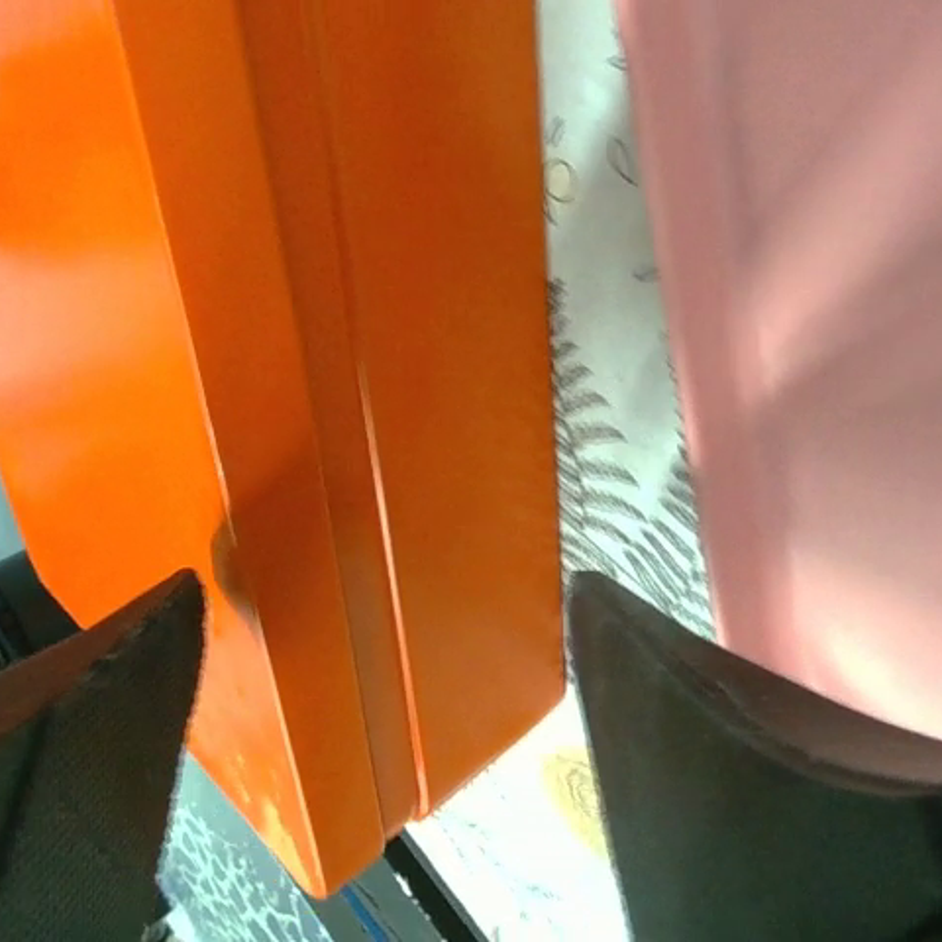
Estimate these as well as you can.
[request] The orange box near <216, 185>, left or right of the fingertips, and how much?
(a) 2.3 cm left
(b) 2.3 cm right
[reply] a
